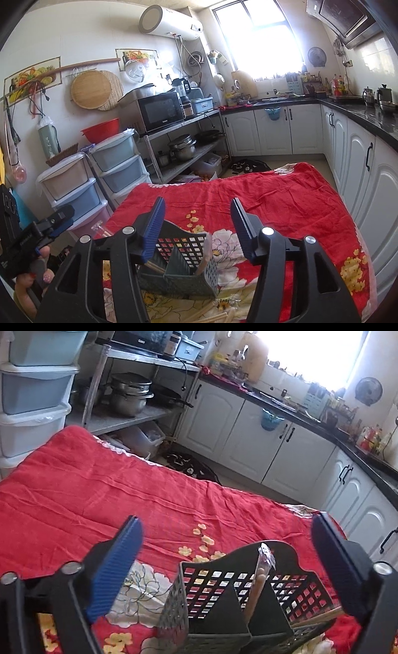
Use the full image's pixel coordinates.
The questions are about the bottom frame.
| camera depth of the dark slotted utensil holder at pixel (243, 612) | 209mm |
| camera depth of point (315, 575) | 268mm |
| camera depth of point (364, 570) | 72mm |
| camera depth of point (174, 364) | 1307mm |
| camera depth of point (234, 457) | 2004mm |
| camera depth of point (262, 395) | 1965mm |
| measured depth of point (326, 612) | 229mm |
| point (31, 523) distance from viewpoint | 300mm |
